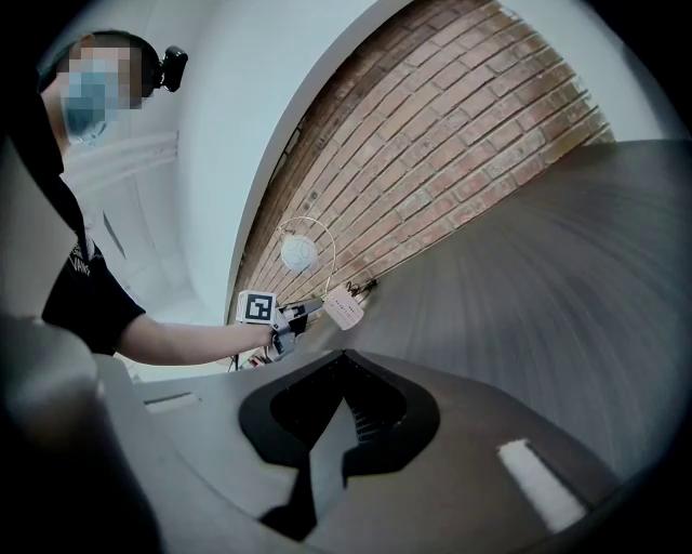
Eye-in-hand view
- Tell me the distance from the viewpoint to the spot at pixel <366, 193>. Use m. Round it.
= 0.55
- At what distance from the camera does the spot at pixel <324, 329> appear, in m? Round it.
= 0.57
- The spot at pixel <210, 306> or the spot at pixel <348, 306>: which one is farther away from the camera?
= spot at pixel <210, 306>
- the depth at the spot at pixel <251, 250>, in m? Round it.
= 1.10
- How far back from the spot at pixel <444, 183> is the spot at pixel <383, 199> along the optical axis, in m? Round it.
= 0.12
